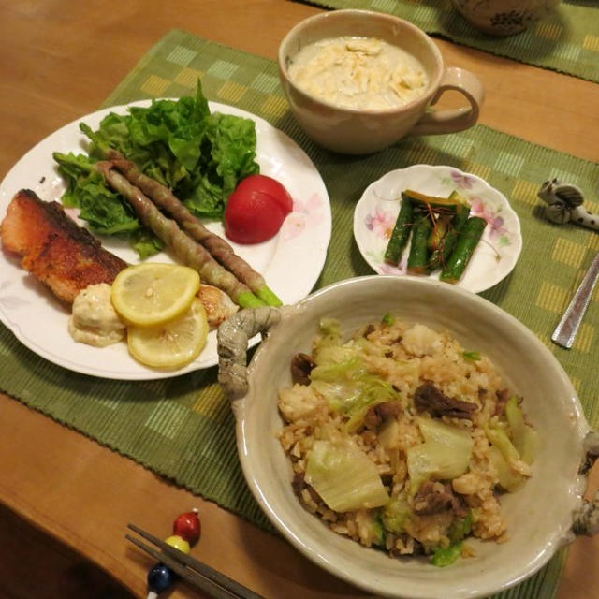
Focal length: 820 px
Relative to the camera, the bacon-wrapped asparagus spear located at 178,240 sits at a depth of 56.1 cm.
The camera is separated from the floral patterned small plate located at 440,185 by 58.9 cm.
Of pixel 290,332 and the cooked asparagus spear located at 194,226, the one sitting further away is the cooked asparagus spear located at 194,226.
Measured from the camera, the chopstick located at 192,569 is 44.7 cm away.
As the crow flies, the floral patterned small plate located at 440,185 to the cooked asparagus spear located at 194,226 is 17.8 cm.
The salad greens located at 165,159 are at a depth of 59.3 cm.
The range from the camera to pixel 274,352 is 44.6 cm.
Judging by eye, pixel 350,388 is 44.8 cm from the camera.
